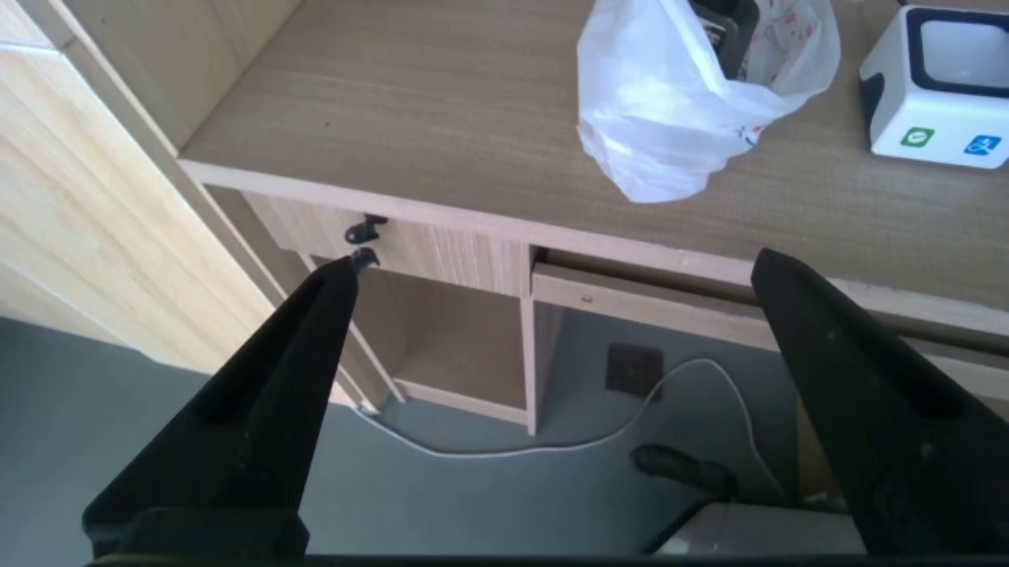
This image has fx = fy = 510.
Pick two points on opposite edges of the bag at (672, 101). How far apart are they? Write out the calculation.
Actual size: about 15.4 cm
Edges: (577, 101), (806, 101)
Size in pixels = 806 - 577 = 229 px
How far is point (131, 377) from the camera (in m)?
1.19
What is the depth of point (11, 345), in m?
1.24
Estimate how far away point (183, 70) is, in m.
0.44
